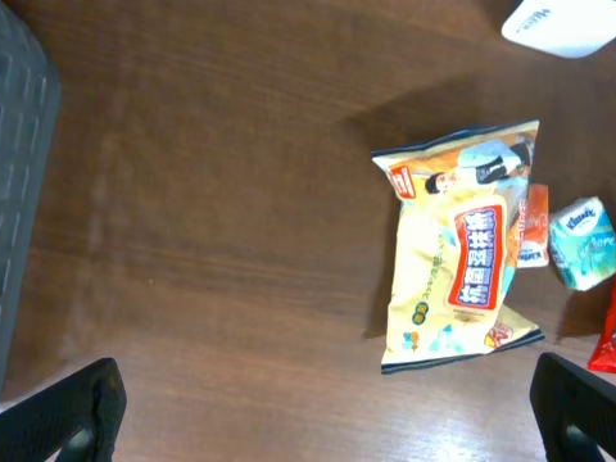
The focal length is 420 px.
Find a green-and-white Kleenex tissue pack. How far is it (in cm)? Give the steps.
Position in the image: (584, 245)
Edge pixels: (567, 208), (600, 281)
Size in the image = sqrt((600 - 567)**2 + (281 - 208)**2) = 80 px
Actual size ~ 7.7 cm
Depth = focal length * actual size / size in the image = 420 * 7.7 / 80 = 40.4 cm
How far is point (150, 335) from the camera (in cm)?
37.6
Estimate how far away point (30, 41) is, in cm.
31.0
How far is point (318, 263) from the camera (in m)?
0.387
